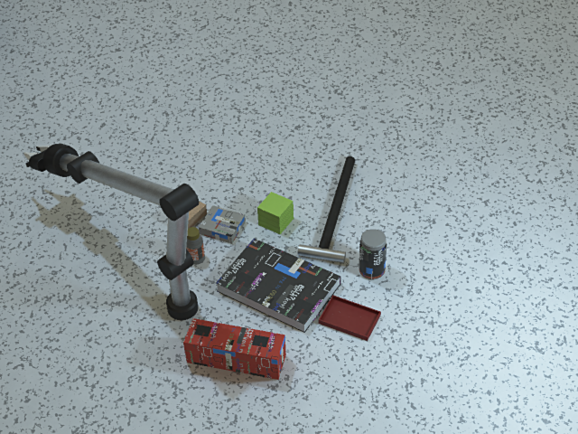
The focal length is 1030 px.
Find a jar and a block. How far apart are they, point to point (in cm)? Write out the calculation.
Jar: pixel (372, 254), depth ≈ 229.3 cm
Block: pixel (275, 212), depth ≈ 243.0 cm
Gap across the image ≈ 23.6 cm
Depth gap = 243.0 − 229.3 = 13.7 cm
Distance = √(gap across the image² + depth gap²) = √(23.6² + 13.7²) = 27.3 cm
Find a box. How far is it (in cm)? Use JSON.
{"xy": [222, 224], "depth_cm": 245.8}
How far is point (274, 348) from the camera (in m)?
2.143
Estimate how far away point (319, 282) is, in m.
2.320
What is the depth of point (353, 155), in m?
2.650
